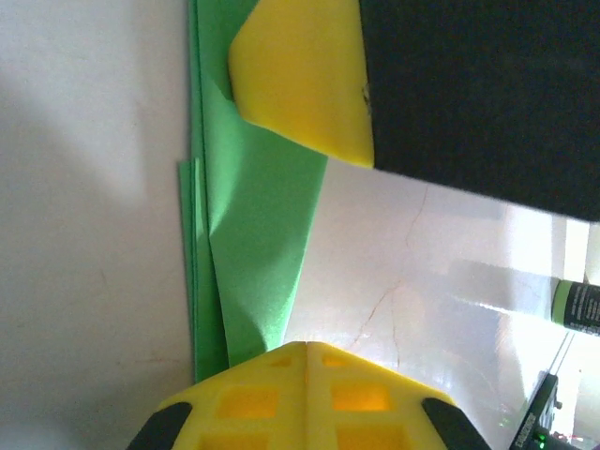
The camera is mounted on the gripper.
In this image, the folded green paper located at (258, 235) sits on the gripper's left.
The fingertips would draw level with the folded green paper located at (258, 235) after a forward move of 7 millimetres.
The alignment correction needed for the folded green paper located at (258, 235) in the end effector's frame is 11 millimetres to the left and 32 millimetres up.
